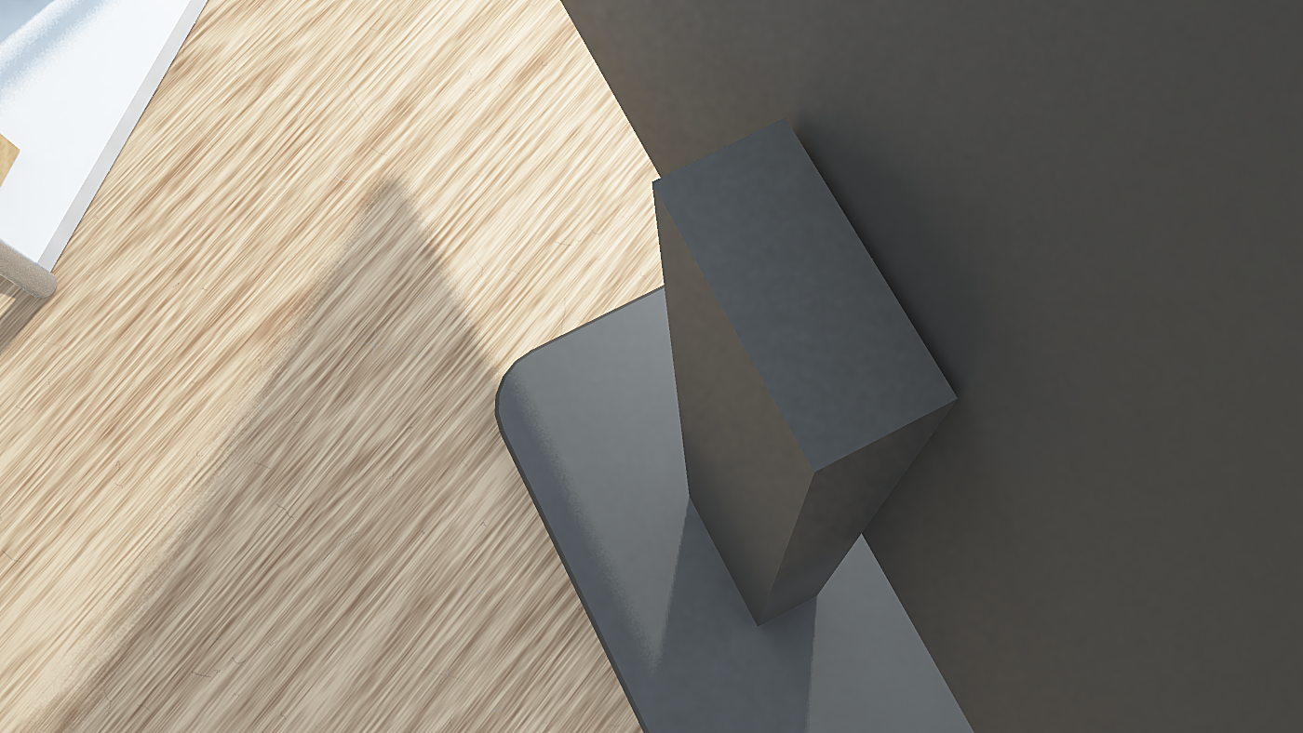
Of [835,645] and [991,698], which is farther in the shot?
[835,645]

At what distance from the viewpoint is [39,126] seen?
20.27 inches

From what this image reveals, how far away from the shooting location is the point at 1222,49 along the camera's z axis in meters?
0.09

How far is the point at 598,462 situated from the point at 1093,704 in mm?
280

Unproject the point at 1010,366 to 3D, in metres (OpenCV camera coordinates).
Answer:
(0.048, 0.000, 0.160)

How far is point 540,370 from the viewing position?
0.47 m

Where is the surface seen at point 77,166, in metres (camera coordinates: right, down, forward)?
(-0.246, -0.086, 0.508)

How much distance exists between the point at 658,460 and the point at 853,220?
0.893ft

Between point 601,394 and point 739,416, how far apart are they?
24.3 cm

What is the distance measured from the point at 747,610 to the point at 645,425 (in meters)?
0.08

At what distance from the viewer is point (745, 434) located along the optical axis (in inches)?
9.12

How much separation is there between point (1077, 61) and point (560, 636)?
372mm

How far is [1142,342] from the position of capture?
123 millimetres

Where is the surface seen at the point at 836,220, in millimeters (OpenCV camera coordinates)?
(30, -24, 192)

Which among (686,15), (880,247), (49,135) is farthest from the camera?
(49,135)

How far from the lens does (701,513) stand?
437 mm

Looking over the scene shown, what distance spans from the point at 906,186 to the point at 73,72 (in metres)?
0.47

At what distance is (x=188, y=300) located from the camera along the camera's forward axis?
1.638ft

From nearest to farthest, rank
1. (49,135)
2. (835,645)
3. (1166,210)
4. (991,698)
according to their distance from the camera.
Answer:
(1166,210)
(991,698)
(835,645)
(49,135)

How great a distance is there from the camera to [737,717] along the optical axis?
42.8cm

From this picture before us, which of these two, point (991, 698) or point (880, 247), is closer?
point (880, 247)

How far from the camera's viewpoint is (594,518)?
0.45m

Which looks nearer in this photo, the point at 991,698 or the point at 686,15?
the point at 686,15
